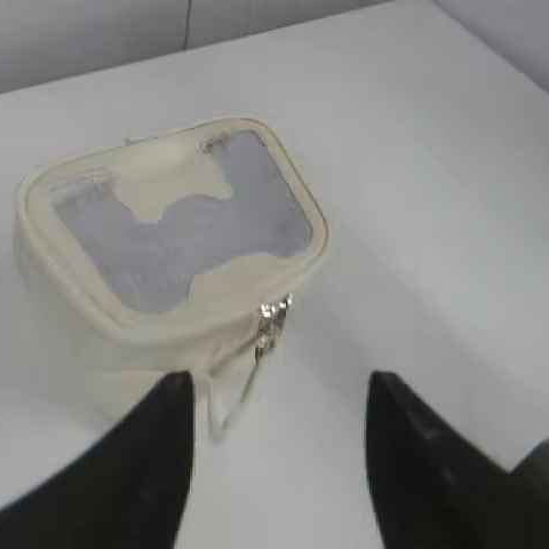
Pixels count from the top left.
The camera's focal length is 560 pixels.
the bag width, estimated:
168 mm
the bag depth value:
328 mm
